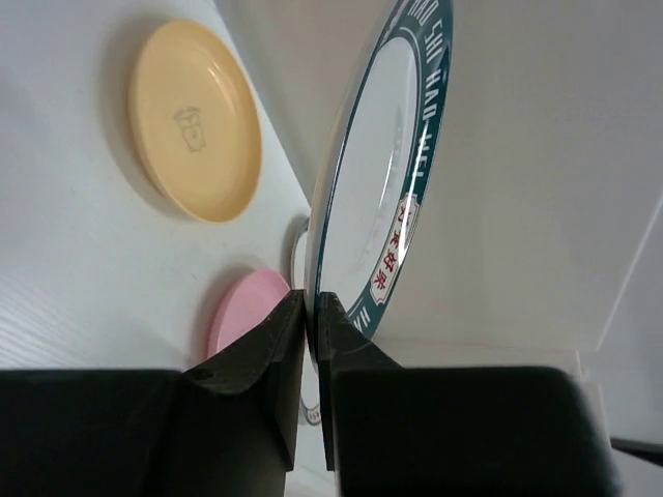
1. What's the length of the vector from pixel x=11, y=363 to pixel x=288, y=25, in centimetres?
44.6 centimetres or so.
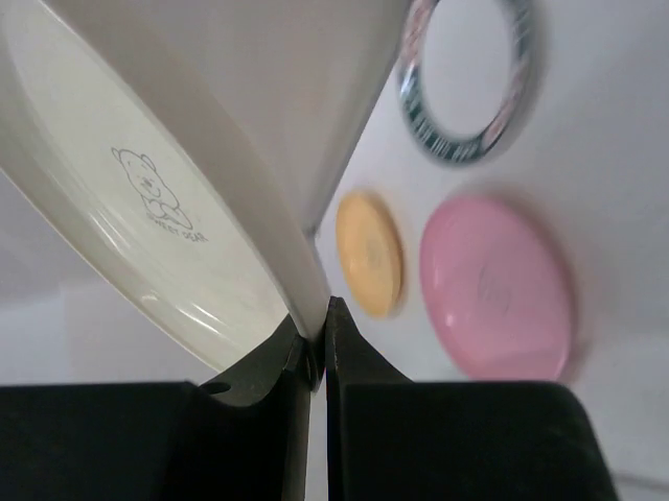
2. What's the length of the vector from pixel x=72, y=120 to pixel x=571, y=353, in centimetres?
36.3 centimetres or so.
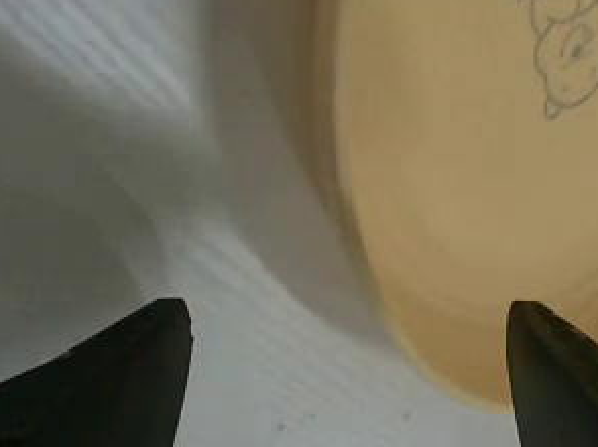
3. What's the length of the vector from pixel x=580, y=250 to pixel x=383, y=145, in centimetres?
8.6 centimetres or so.
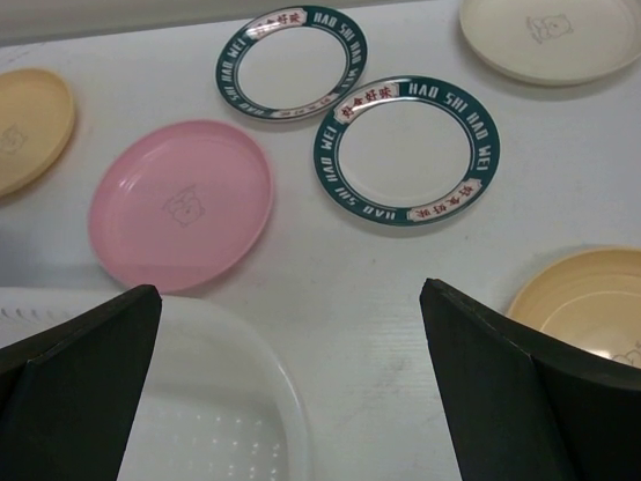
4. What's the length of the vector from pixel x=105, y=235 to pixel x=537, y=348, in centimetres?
46.2 centimetres or so.
